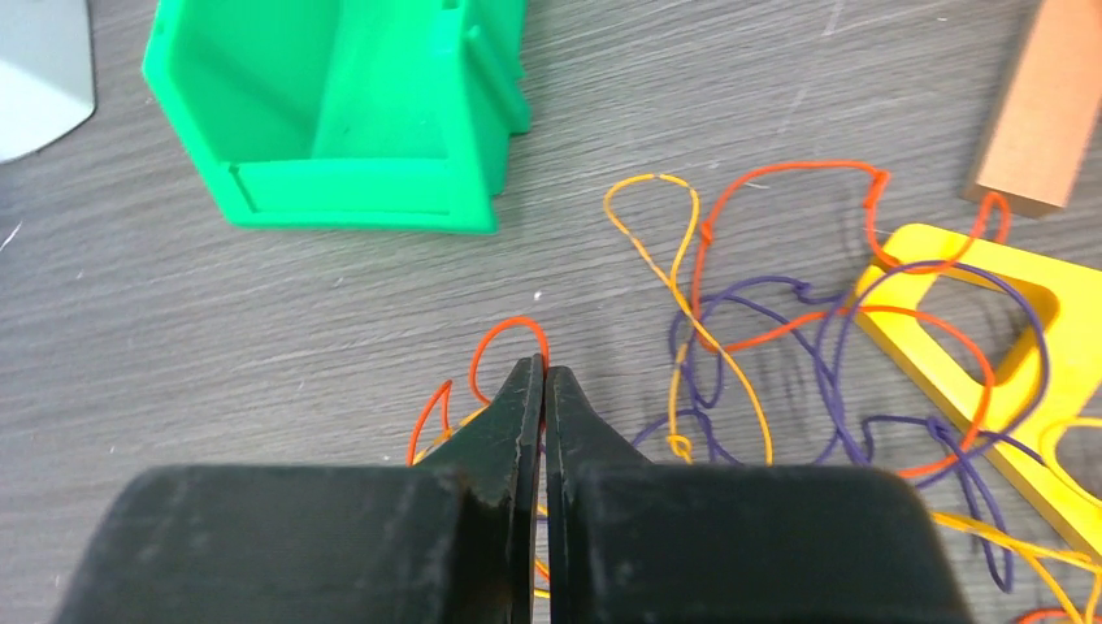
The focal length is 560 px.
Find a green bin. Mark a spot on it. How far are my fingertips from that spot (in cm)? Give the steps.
Where the fingertips would meet: at (542, 377), depth ≈ 14.9 cm
Green bin: at (346, 107), depth ≈ 26.8 cm
Forward = object depth − fingertip depth = 26.8 − 14.9 = 11.9 cm
Right of the fingertips ≈ -9.7 cm
Down from the fingertips ≈ -11.6 cm
Total distance = √(forward² + right² + down²) = √(11.9² + (-9.7)² + (-11.6)²) = 19.2 cm
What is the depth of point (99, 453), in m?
0.27
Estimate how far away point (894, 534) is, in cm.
3.2
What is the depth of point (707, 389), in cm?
20.7
